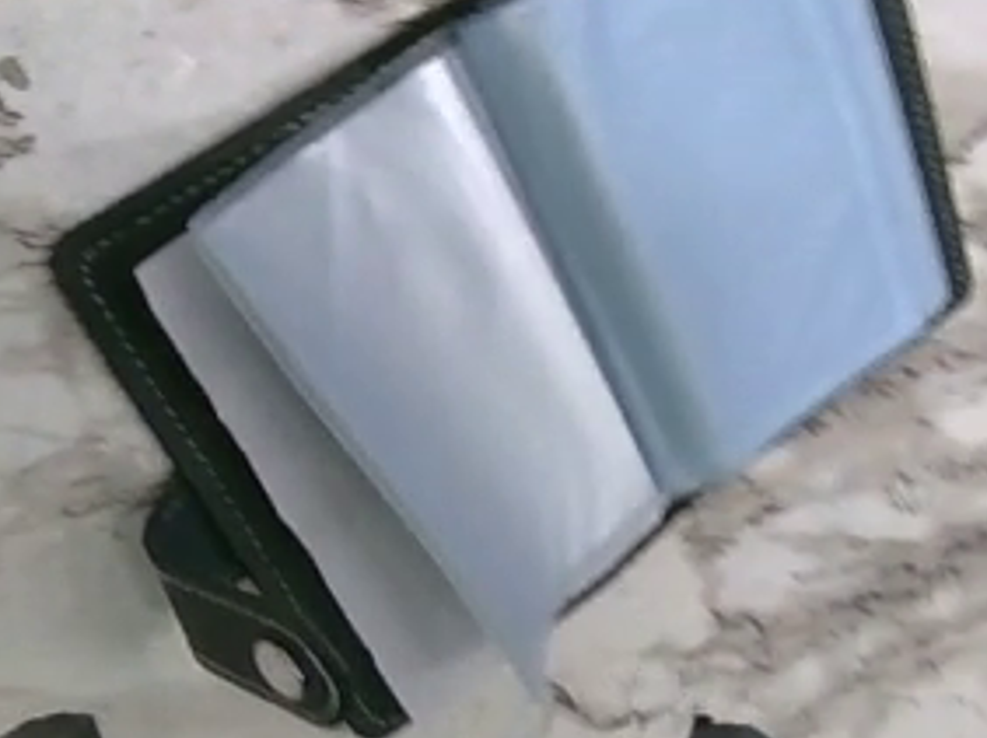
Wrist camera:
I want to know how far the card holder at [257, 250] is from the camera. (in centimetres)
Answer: 20.8 centimetres
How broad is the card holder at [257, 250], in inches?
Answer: 3.8 inches
